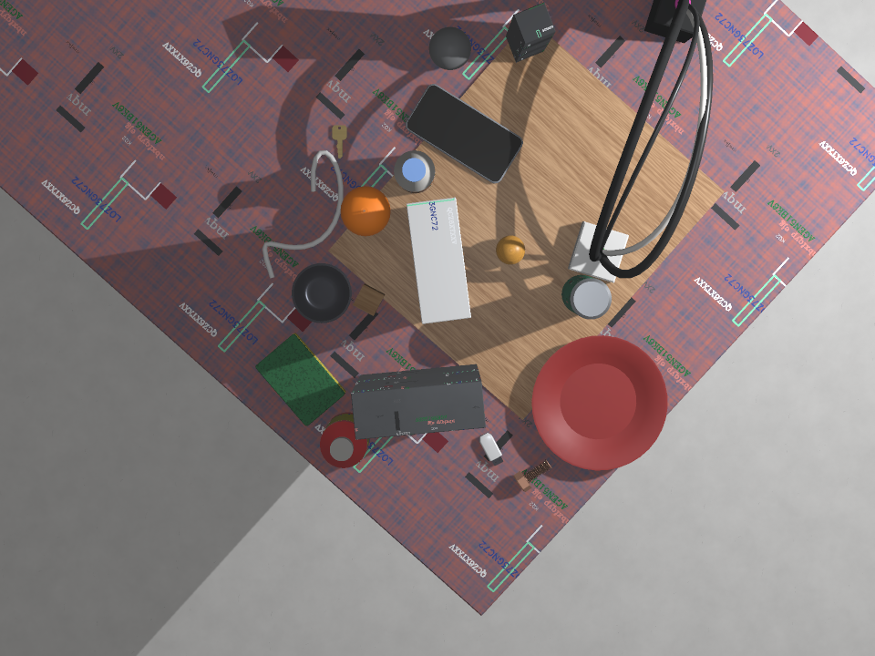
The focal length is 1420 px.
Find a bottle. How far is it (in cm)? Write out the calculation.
Pixel: (415, 171)
Edges: (414, 150), (414, 192)
Size in pixels = 192 − 150 = 42 px
Real size ≈ 5.4 cm
Depth = focal length × real size / size in pixels = 1420 × 5.4 / 42 = 182.6 cm
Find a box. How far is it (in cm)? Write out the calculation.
Pixel: (438, 261)
Edges: (431, 200), (446, 320)
Size in pixels = √((446 − 431)² + (320 − 200)²) = 121 px
Real size ≈ 14.8 cm
Depth = focal length × real size / size in pixels = 1420 × 14.8 / 121 = 173.7 cm
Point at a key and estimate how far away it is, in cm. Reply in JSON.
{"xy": [339, 137], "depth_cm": 193.2}
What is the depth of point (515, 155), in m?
1.926
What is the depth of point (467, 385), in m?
1.738
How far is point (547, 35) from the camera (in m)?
1.739
